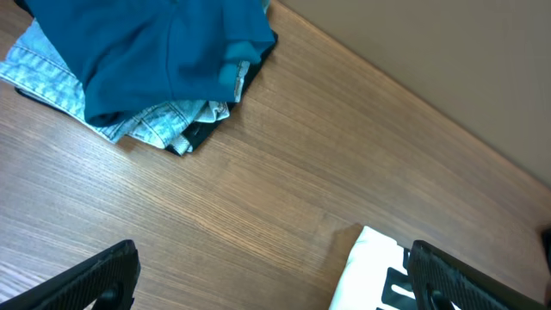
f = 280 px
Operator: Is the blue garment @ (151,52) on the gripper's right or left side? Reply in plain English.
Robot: Aligning the TCP with the blue garment @ (151,52) requires a shift to the left.
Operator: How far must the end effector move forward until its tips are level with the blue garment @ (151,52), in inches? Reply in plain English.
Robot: The axial distance from the jaws to the blue garment @ (151,52) is 9.6 inches.
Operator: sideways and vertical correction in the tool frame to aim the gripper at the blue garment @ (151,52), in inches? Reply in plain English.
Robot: Aligning the claw with the blue garment @ (151,52) in the gripper's own frame takes 5.2 inches left and 1.6 inches up.
